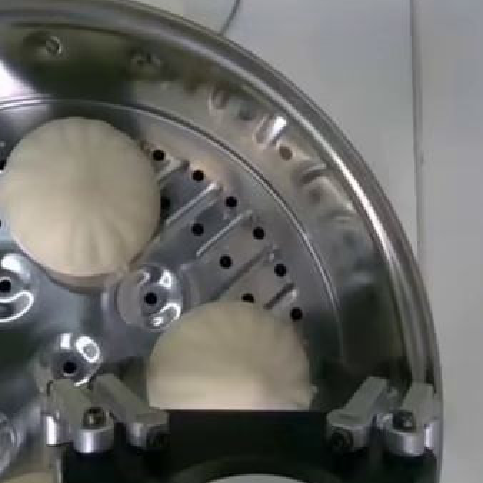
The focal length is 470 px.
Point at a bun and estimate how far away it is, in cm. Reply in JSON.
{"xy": [227, 357], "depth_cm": 19.5}
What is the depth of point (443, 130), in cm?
46.7
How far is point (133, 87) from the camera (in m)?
0.243
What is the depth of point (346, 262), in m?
0.226
